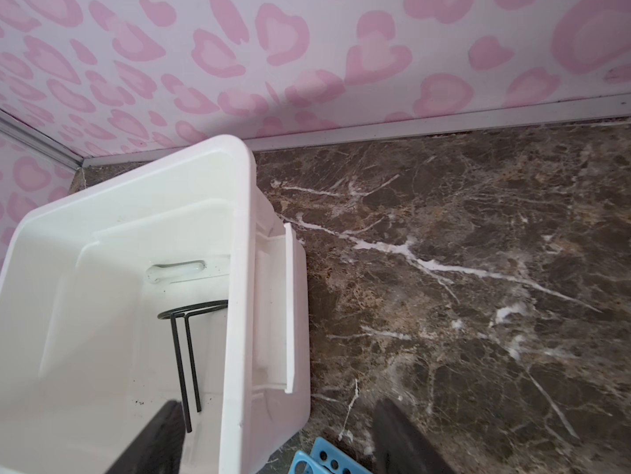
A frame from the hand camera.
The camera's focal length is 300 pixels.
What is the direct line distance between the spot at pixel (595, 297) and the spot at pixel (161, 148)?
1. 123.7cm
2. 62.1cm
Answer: 2
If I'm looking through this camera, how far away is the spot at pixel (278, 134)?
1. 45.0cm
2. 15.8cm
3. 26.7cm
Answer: 1
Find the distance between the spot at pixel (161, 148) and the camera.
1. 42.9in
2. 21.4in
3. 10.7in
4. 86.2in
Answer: 2
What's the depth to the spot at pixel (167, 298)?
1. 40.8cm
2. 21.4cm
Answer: 1
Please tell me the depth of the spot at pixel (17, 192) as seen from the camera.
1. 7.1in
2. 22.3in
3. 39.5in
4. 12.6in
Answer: 2
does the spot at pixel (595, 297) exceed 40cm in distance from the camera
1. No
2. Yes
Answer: 1
